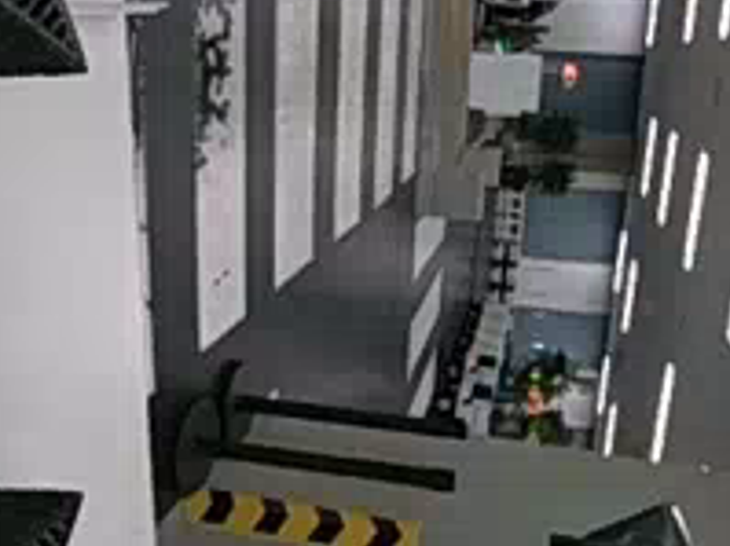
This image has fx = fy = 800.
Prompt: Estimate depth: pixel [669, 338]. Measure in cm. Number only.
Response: 880.4

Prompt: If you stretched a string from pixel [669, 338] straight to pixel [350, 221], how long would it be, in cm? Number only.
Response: 560.6

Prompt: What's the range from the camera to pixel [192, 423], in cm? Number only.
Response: 258.6

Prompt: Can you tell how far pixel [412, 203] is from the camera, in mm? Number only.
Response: 6598

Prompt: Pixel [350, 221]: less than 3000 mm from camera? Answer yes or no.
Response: no

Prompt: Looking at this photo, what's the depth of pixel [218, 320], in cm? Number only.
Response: 280.4

